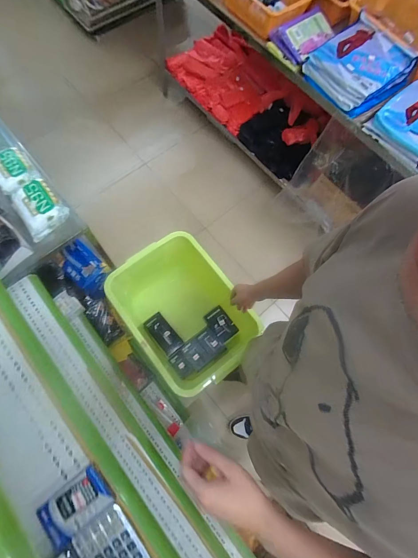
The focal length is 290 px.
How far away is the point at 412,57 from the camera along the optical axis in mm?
1068

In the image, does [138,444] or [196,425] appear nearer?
[138,444]

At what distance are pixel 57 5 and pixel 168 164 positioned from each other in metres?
1.272

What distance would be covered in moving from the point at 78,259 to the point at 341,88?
115.0 cm

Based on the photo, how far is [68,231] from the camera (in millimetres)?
897

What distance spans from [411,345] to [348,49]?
4.068 ft

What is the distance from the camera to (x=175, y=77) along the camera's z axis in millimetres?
1648

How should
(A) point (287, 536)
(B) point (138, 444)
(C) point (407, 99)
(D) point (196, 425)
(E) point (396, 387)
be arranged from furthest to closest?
(D) point (196, 425) > (C) point (407, 99) > (B) point (138, 444) > (A) point (287, 536) > (E) point (396, 387)

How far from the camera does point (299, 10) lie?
1.117 metres

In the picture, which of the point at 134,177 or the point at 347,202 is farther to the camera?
the point at 134,177

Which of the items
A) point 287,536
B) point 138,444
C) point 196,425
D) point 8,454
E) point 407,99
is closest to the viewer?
point 287,536

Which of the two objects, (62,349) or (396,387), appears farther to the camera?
(62,349)

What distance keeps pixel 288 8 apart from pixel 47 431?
1530 mm

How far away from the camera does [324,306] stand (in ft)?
1.247

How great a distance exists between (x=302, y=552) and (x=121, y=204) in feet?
6.785

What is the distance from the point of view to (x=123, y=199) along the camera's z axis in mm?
2049

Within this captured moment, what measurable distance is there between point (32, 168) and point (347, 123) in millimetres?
1122

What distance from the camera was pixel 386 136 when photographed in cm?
104.2

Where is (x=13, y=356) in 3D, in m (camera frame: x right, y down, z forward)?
(-0.355, 0.140, 0.522)

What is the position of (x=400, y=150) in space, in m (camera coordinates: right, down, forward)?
(0.686, -0.462, 1.052)

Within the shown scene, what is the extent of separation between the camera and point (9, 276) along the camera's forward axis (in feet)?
2.664

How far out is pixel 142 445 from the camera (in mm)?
755

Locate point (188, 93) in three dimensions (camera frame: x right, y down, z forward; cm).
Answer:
(-11.7, -107.0, 165.0)
